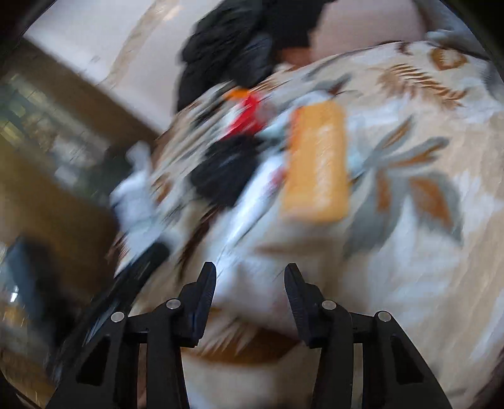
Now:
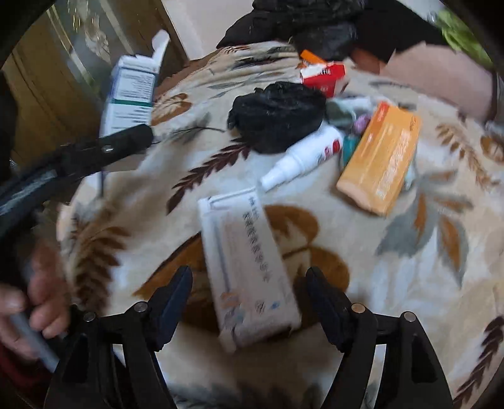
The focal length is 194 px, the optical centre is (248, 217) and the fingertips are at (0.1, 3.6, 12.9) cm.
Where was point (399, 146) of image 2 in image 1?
[322, 143]
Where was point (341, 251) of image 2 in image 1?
[310, 274]
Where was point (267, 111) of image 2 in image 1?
[208, 178]
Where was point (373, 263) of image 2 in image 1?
[342, 271]
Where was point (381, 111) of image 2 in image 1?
[297, 118]
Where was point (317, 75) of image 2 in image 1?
[240, 116]
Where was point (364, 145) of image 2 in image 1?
[292, 164]
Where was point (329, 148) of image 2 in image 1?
[276, 177]
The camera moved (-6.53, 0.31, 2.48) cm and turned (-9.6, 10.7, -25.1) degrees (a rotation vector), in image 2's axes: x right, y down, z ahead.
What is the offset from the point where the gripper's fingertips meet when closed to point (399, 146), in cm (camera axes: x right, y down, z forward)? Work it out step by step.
In image 1: (322, 143)
Lens distortion: too large to triangulate
Estimated depth ≈ 11.3 cm
Right of the camera ≈ 12.2 cm
Down from the camera ≈ -5.8 cm
From the fingertips = (right, down, depth) - fingertips = (12.2, -5.8, 11.3) - (0.1, 3.6, 12.9) = (12.1, -9.4, -1.6) cm
If I closed now, would that point be between the fingertips? no
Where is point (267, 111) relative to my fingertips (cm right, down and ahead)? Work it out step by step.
In image 1: (208, 178)
Lens distortion: noticeable, but triangulation still works here
With the camera's turn undone = (208, 178) rotated by (9.6, -10.7, 25.1) degrees = (197, 117)
Disparity in x = 197 - 267 = -70 px
Pixels from centre = 197 - 248 = -51 px
Depth = (focal length × move right - pixels from centre × move ahead) / disparity = (194 × (-6.53) - (-51) × 2.48) / (-70) = (-1266.82 - (-126.48)) / (-70) = -1140.34 / (-70) = 16.3 cm
Right of the camera ≈ 1.8 cm
Down from the camera ≈ -10.0 cm
From the fingertips = (right, down, depth) - fingertips = (1.8, -10.0, 16.3) - (0.1, 3.6, 12.9) = (1.7, -13.6, 3.4) cm
If I closed now, would that point be between the fingertips? no
